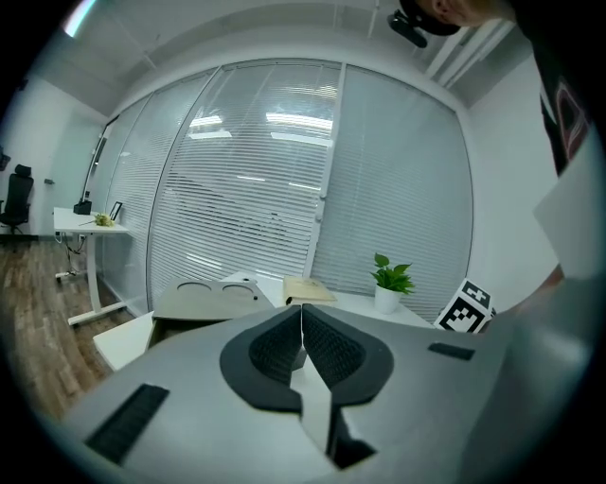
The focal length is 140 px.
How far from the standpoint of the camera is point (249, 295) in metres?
0.338

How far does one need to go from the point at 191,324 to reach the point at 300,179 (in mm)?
687

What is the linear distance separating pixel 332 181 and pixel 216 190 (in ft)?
2.035

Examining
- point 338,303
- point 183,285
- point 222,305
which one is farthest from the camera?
point 338,303

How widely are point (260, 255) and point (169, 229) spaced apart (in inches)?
25.50

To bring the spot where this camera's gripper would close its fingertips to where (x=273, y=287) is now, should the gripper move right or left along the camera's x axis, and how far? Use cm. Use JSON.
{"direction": "left", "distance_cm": 12.1}

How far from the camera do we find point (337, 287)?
0.663m

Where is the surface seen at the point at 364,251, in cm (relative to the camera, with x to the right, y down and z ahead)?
(30.7, 6.8, 66.1)

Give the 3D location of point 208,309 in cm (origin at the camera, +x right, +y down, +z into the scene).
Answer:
(-17.4, 13.6, 22.6)

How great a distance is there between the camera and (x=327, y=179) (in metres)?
0.662

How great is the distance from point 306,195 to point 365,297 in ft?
1.862

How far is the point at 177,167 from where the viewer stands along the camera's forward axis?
713 millimetres

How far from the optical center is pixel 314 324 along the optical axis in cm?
9.0

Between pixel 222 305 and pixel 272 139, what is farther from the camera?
pixel 272 139

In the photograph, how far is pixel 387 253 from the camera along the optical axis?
2.153 feet

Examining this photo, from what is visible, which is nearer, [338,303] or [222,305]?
[222,305]

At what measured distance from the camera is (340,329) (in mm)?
72

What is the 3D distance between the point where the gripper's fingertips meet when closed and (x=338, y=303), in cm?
46.9

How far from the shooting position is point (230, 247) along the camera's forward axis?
26.97 inches

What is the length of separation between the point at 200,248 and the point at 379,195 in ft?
3.261

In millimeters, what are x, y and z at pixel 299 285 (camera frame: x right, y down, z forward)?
(-5, 177, 511)

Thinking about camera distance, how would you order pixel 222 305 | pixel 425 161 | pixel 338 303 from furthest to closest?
pixel 425 161 > pixel 338 303 > pixel 222 305

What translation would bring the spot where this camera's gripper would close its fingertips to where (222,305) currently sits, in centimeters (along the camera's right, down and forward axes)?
(-16.9, 8.5, 14.4)

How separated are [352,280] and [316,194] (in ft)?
1.495

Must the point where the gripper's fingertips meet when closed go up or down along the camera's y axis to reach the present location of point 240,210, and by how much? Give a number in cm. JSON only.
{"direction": "up", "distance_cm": 19.5}

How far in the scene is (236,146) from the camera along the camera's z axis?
2.280ft

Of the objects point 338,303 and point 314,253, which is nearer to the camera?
point 338,303
